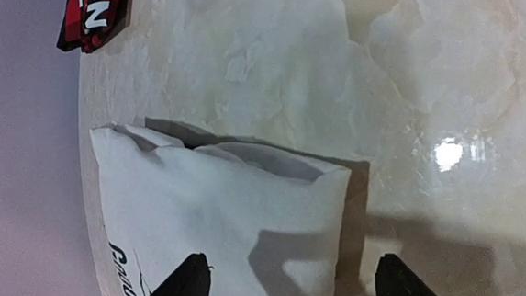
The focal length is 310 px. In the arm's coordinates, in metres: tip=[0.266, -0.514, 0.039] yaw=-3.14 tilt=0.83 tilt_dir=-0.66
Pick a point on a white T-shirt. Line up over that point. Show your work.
White T-shirt: pixel (221, 235)
Going straight down, the gripper lands at: (307, 264)
Offset right in the picture ~ -0.038 m
Offset up in the picture ~ 0.003 m
Picture right, in the arm's axes = (cos(yaw), sin(yaw)) = (cos(-3.14), sin(-3.14)) = (-1.000, -0.002)
Picture up, in the arm's axes = (-sin(yaw), cos(yaw)) = (0.002, -1.000)
Move = offset right * picture right + offset up * picture up = -0.038 * (-1.000, -0.002) + 0.003 * (0.002, -1.000) = (0.038, -0.003) m
Target = tip + move = (0.266, -0.514) + (0.038, -0.003) = (0.304, -0.517) m
Distance to move = sqrt(0.038**2 + (-0.003)**2) = 0.038 m
Lined up to begin with (within 0.02 m)? 0.038 >= 0.02, so no
